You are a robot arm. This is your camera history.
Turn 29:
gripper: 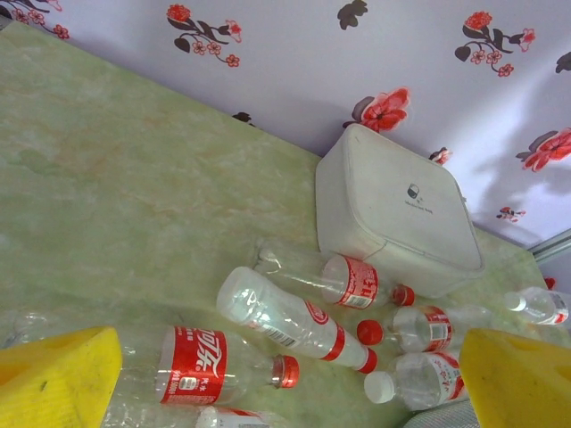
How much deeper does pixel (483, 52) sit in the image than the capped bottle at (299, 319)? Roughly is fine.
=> Approx. 14 centimeters.
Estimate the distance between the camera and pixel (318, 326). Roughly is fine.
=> Approx. 37 centimeters.
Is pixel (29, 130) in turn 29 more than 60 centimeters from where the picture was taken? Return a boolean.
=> False
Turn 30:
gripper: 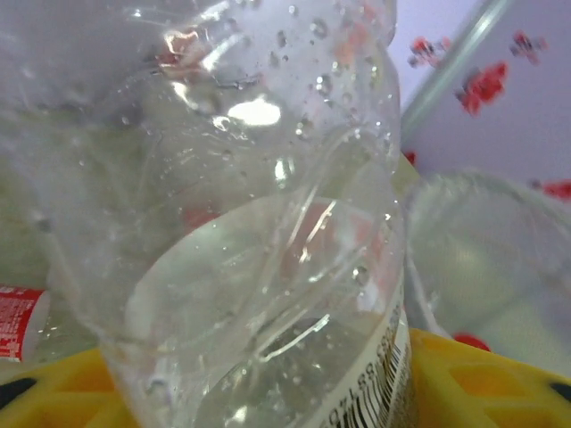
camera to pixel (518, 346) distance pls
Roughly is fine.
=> Approx. 36 centimeters.
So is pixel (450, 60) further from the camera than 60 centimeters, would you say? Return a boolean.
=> True
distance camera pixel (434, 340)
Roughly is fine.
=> Approx. 8 centimeters.
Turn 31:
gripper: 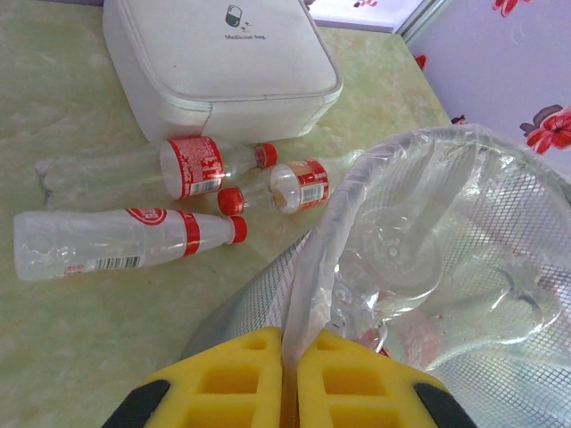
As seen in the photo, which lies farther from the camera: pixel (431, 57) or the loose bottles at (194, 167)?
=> Pixel (431, 57).
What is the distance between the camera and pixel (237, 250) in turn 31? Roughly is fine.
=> Approx. 40 centimeters.
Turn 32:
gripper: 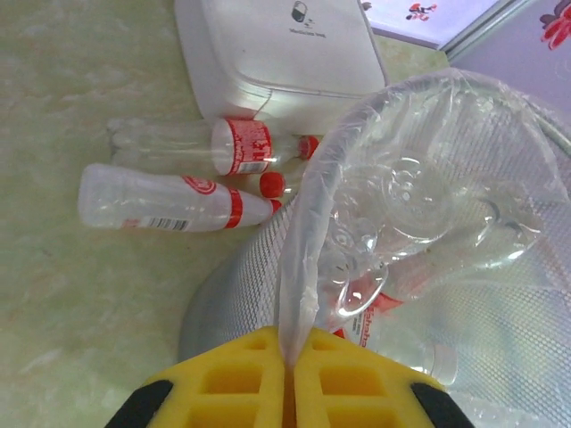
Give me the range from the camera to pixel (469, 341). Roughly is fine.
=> Approx. 22 centimeters.
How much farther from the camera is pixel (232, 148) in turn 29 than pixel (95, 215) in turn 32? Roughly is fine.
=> 24 centimeters.
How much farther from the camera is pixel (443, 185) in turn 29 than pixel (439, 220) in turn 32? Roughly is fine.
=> 40 centimeters.
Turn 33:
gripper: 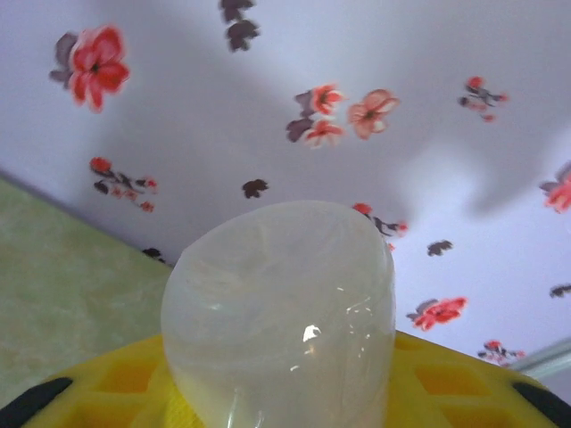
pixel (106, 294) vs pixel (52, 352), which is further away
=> Pixel (106, 294).
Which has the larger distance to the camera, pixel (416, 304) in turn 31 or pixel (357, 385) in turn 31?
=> Pixel (416, 304) in turn 31.
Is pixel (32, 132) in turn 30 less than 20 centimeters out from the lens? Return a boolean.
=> False
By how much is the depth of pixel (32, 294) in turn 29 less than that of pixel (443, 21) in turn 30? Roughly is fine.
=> 41 centimeters.
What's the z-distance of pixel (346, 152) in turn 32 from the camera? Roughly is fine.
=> Approx. 13 centimeters.
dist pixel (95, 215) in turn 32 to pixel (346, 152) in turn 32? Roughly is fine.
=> Approx. 25 centimeters.
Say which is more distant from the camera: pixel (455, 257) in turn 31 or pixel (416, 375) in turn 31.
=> Pixel (455, 257) in turn 31.
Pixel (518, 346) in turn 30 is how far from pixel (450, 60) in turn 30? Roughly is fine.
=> Approx. 67 centimeters.
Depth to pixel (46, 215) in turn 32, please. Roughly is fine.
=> Approx. 31 centimeters.
